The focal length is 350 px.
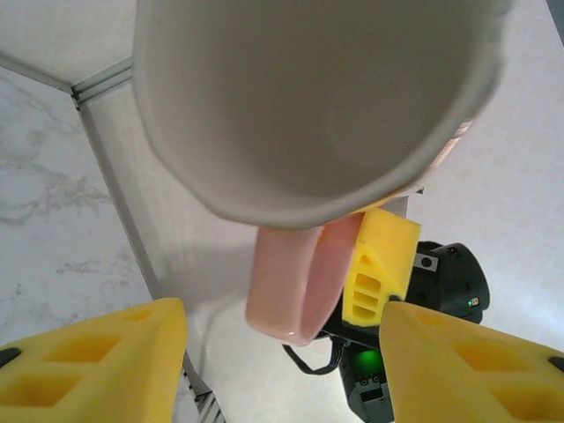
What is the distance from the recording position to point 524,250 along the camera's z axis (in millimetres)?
687

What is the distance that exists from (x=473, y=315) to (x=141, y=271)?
63.7 cm

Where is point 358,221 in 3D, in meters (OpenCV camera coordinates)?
(0.029, 0.004, 0.131)

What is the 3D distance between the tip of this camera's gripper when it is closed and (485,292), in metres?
0.21

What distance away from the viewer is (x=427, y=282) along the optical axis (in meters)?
0.20

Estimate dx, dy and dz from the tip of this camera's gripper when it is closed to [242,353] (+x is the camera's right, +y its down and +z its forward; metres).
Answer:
(-0.085, 0.290, 0.668)

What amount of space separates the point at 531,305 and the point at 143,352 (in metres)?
0.84

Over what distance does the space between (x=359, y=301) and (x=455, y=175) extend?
2.093ft

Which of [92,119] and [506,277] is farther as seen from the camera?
[92,119]

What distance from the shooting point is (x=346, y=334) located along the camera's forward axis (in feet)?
0.61

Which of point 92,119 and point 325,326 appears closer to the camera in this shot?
point 325,326

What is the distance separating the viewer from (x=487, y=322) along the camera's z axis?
0.70 meters

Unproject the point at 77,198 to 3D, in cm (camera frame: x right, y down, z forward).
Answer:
(-35.5, -2.0, 59.6)

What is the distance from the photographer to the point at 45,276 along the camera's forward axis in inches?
18.54

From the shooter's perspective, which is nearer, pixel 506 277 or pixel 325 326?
pixel 325 326

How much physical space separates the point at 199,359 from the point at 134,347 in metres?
0.79

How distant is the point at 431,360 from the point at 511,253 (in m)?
0.77

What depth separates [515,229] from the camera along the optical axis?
2.252 feet

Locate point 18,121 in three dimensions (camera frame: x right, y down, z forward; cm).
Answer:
(-40.9, -13.9, 53.4)

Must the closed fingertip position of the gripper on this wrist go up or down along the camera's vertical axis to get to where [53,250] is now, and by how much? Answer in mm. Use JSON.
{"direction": "down", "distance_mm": 30}

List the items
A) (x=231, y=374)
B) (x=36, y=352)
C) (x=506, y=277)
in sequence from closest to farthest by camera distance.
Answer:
(x=36, y=352) → (x=506, y=277) → (x=231, y=374)

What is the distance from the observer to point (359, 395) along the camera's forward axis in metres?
0.28

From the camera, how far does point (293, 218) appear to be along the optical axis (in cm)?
7.4

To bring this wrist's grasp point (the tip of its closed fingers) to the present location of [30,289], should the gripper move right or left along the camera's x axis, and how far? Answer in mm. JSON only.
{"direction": "left", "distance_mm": 325}

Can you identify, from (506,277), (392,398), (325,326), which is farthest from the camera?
(506,277)

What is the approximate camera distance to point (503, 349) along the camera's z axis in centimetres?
6.7

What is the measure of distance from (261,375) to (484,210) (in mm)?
588
